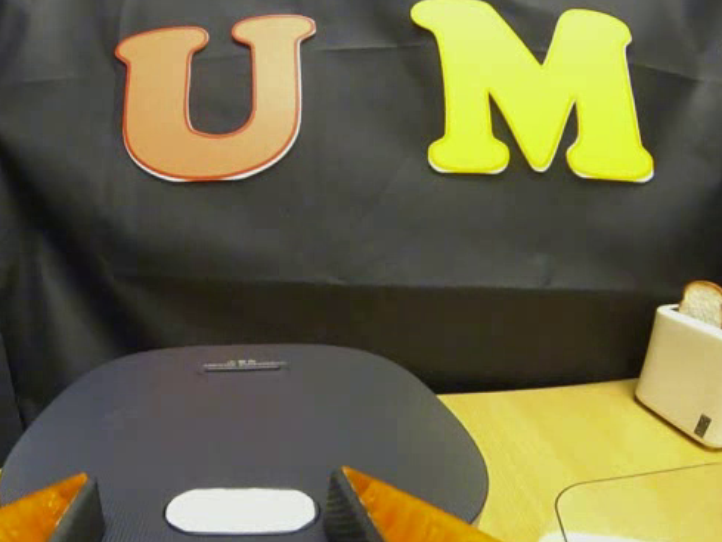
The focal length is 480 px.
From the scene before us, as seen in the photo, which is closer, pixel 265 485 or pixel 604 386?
pixel 265 485

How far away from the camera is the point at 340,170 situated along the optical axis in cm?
59.2

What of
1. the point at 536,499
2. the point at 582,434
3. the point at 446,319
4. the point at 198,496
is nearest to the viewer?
the point at 198,496

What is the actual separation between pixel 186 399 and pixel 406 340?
445 mm

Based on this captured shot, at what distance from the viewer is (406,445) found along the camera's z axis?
18.1 cm

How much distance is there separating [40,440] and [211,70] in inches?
23.76

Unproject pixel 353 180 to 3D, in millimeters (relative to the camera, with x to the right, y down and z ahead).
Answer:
(-6, -130, 593)

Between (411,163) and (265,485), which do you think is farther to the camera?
(411,163)

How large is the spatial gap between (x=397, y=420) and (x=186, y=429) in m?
0.094

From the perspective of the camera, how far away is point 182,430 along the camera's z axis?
7.08 inches

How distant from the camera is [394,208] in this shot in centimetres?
59.5

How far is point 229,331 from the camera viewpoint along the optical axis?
624mm

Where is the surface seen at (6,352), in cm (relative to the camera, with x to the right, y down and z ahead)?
(-59.5, 15.8, 61.9)

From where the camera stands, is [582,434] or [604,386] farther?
[604,386]

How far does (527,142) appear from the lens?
0.573 metres

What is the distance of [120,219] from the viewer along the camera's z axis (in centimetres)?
58.8

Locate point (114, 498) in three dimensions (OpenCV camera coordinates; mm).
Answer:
(-80, 91, 128)

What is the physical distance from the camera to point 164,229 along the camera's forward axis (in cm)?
58.9

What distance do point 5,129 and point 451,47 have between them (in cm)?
69.6

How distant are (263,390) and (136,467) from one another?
0.086m

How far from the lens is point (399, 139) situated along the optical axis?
0.588 metres

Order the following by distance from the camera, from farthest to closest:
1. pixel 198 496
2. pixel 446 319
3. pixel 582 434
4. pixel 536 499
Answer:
pixel 446 319
pixel 582 434
pixel 536 499
pixel 198 496

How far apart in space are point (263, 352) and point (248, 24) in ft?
1.851
